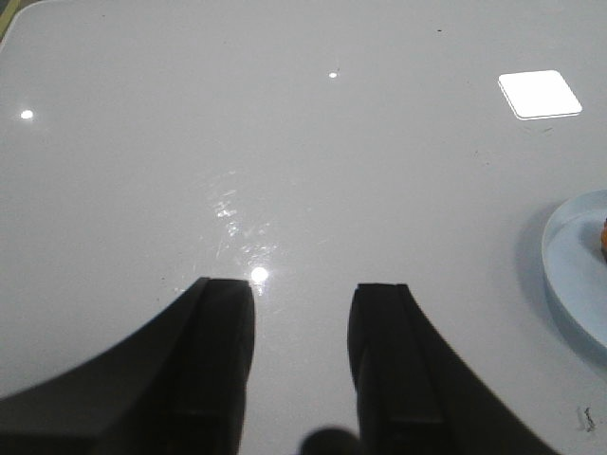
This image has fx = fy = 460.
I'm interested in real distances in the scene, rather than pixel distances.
| Euclidean the spot at pixel (x=38, y=363)–the spot at pixel (x=111, y=300) | 7 cm |
| d(the spot at pixel (x=200, y=209), the spot at pixel (x=308, y=346)) | 18 cm |
| closer: the spot at pixel (x=308, y=346) or the spot at pixel (x=391, y=70) | the spot at pixel (x=308, y=346) |
| larger camera distance the spot at pixel (x=108, y=129) or the spot at pixel (x=111, y=300) | the spot at pixel (x=108, y=129) |
| camera-to-spot at pixel (x=44, y=312) distance | 41 cm |
| camera-to-spot at pixel (x=38, y=363) distance | 39 cm |
| the spot at pixel (x=200, y=209) observed depth | 48 cm |
